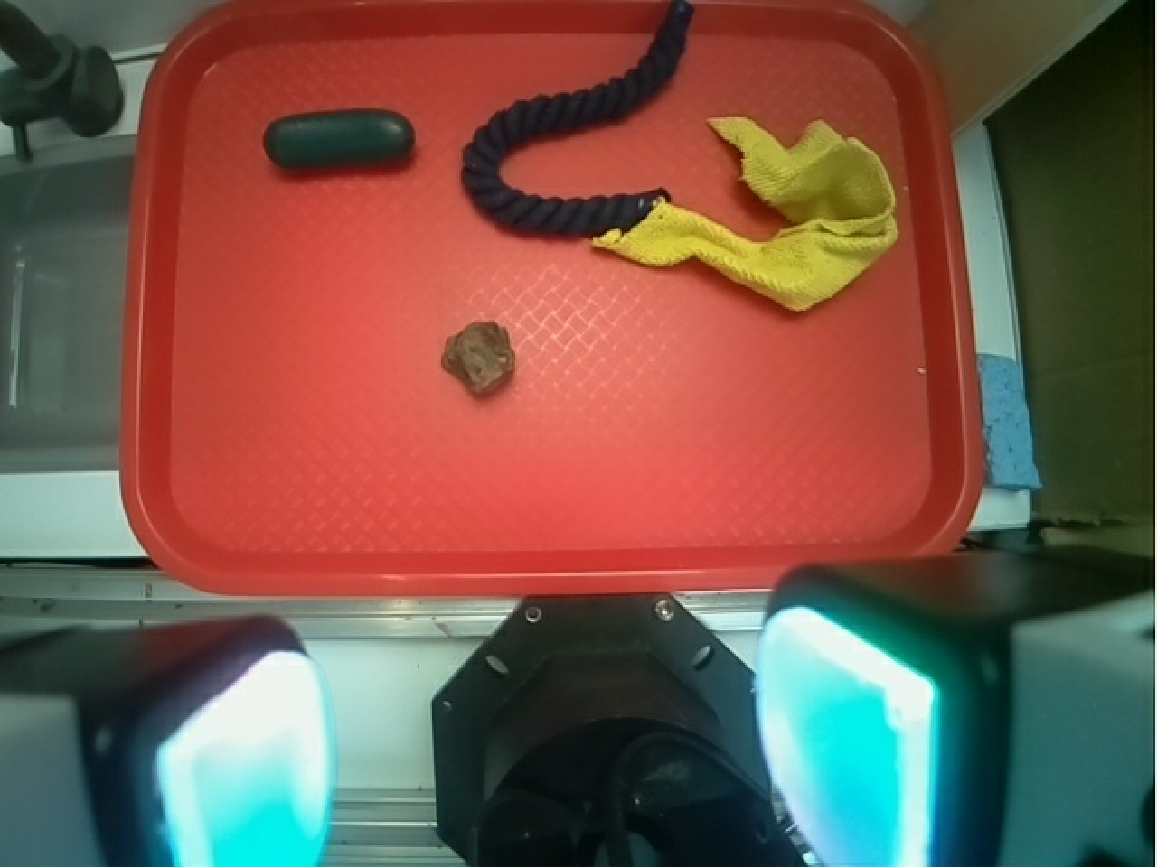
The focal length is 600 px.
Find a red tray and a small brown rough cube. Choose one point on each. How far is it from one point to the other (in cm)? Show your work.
Red tray: pixel (545, 524), depth: about 28.3 cm
Small brown rough cube: pixel (479, 354), depth: about 26.0 cm
Offset in the image plane: about 8.2 cm
Depth offset = 28.3 - 26.0 = 2.3 cm
Straight-line distance = sqrt(offset in the image plane^2 + depth offset^2) = sqrt(8.2^2 + 2.3^2) = 8.5 cm
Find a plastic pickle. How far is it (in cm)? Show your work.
Pixel: (338, 138)
Edges: (264, 144), (412, 133)
Size in the image = sqrt((412 - 264)^2 + (144 - 133)^2) = 148 px
Actual size: about 7.3 cm
Distance from the camera = focal length * actual size / size in the image = 600 * 7.3 / 148 = 29.6 cm
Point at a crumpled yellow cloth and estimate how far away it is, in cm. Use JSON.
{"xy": [796, 270], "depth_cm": 27.3}
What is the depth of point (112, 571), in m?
0.28
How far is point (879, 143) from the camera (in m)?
0.30
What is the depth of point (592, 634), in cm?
26.3
